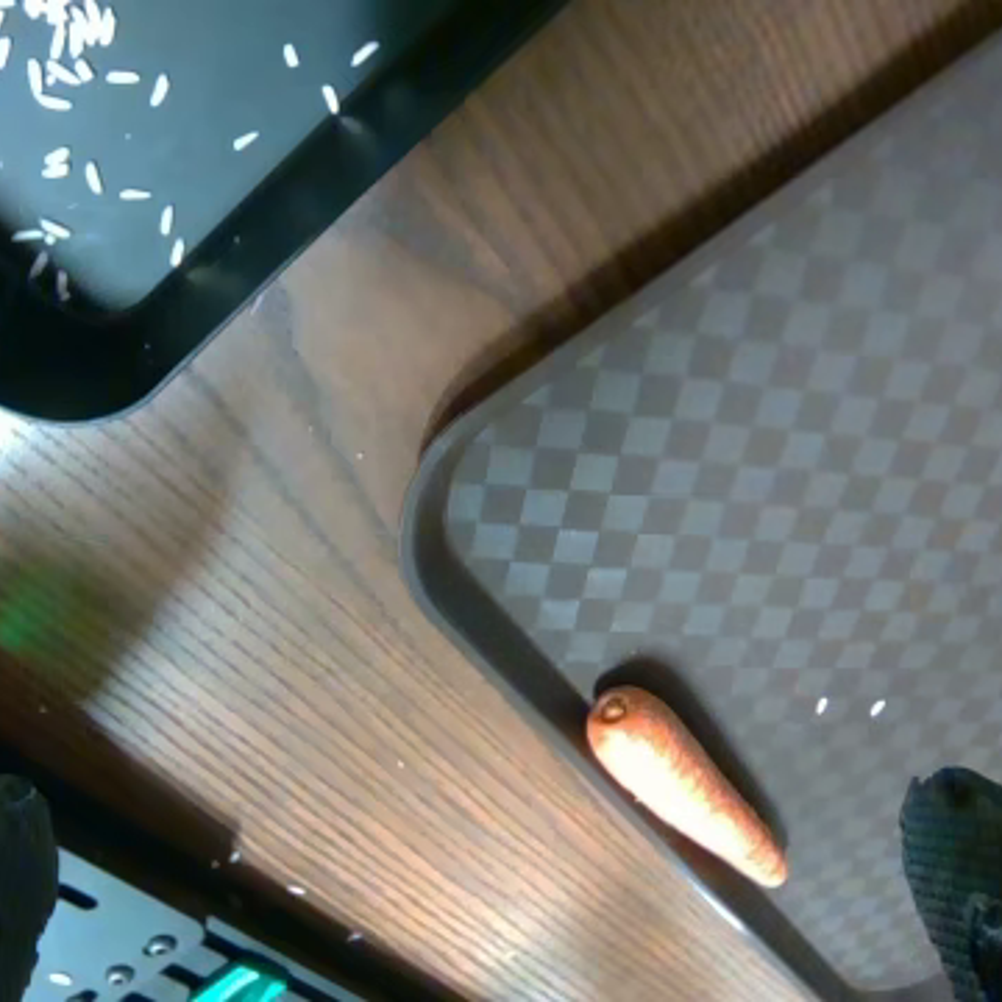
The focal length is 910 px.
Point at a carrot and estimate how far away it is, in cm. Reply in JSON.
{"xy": [647, 750], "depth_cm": 28.4}
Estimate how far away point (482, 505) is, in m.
0.26
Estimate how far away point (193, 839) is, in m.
0.31
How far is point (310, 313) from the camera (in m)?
0.22
